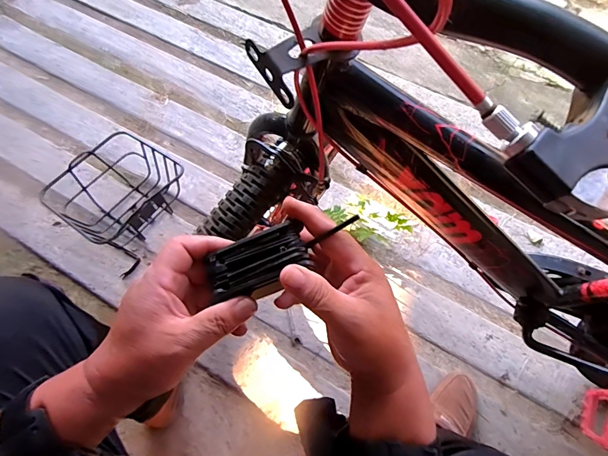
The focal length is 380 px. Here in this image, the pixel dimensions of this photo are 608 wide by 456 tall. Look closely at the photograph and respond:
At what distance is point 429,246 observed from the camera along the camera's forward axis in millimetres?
943

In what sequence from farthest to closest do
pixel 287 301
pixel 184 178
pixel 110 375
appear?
pixel 184 178
pixel 287 301
pixel 110 375

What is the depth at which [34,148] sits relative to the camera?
1.199 meters

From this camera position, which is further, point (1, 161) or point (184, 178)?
point (1, 161)

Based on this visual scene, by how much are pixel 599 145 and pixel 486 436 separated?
0.788 metres

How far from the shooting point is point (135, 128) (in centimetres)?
117.0

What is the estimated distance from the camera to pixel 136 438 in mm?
806

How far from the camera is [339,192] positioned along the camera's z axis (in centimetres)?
101.5

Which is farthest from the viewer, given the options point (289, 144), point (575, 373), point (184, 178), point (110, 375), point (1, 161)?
point (1, 161)

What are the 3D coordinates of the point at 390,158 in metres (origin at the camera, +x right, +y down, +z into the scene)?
(0.094, -0.074, 0.396)

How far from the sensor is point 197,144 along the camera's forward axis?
1.143 metres

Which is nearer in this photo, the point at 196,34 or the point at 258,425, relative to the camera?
the point at 258,425

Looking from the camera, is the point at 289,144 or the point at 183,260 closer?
the point at 183,260

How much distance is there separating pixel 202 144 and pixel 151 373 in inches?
37.54

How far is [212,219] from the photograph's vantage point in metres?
0.476

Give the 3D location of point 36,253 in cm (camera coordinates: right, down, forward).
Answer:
(-69.5, 6.6, 102.9)

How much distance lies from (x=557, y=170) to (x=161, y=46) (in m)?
1.448

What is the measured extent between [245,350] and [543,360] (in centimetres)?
65.9

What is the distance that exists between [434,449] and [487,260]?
1.004ft

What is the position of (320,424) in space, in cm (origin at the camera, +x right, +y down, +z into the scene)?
(1.5, 17.2, 32.7)

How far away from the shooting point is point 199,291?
0.337 metres

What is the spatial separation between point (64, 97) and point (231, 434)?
1106 mm

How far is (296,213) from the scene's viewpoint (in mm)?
296
